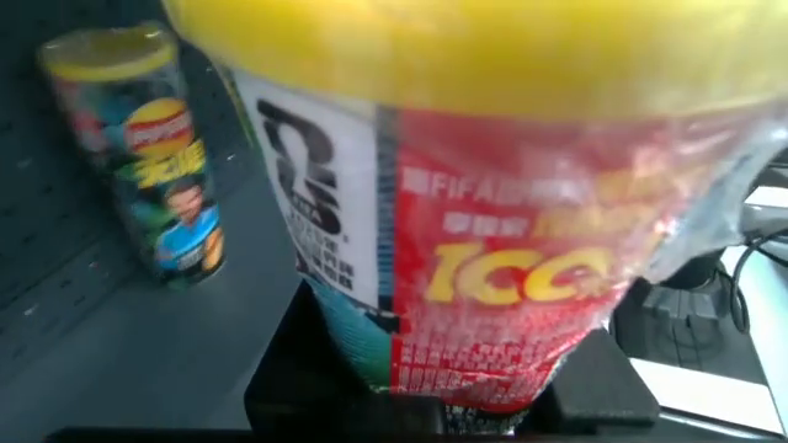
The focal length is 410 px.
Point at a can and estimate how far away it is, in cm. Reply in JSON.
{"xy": [118, 86], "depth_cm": 23.7}
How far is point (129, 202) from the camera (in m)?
0.289
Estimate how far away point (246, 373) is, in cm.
31.3
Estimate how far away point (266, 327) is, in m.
0.345
